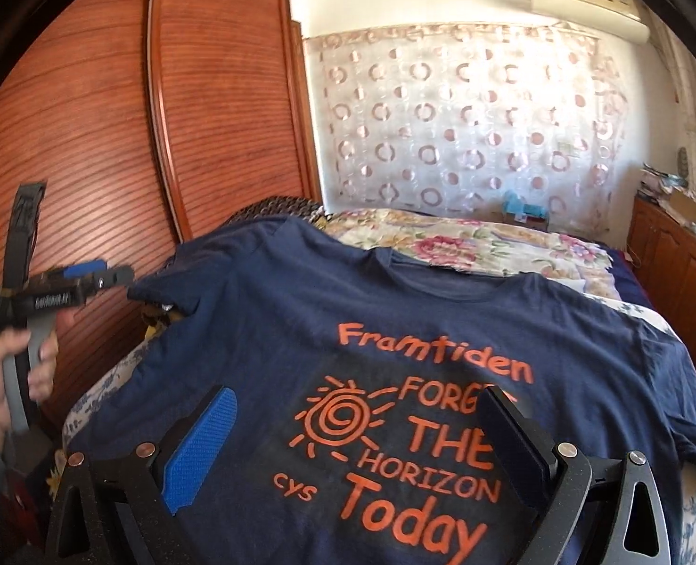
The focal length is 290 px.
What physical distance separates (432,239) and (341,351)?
97.9 cm

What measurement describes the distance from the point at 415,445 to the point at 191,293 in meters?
0.319

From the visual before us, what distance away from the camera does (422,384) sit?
9.49 inches

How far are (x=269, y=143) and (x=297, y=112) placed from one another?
253mm

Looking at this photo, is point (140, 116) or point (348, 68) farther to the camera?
point (348, 68)

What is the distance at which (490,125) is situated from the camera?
154.3 centimetres

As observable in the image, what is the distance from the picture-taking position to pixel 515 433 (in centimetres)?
7.3

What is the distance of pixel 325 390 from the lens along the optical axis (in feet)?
0.828

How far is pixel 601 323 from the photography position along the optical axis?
0.255 meters

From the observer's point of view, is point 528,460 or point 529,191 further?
point 529,191

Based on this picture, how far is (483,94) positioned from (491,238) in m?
1.119

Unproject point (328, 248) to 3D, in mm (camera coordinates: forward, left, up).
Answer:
(464, 31, 53)

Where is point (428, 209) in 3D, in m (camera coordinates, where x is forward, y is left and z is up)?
(2.048, -0.577, 0.540)

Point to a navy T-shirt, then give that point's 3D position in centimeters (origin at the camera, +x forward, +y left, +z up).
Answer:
(274,314), at (35.1, 9.0, -3.9)

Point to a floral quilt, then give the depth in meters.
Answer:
(477, 244), 1.098 meters

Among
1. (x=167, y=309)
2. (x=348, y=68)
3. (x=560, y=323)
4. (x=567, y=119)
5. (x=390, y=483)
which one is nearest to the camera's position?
(x=390, y=483)

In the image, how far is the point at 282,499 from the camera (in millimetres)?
160

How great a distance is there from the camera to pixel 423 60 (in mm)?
1508

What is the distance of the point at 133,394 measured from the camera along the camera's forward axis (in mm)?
241
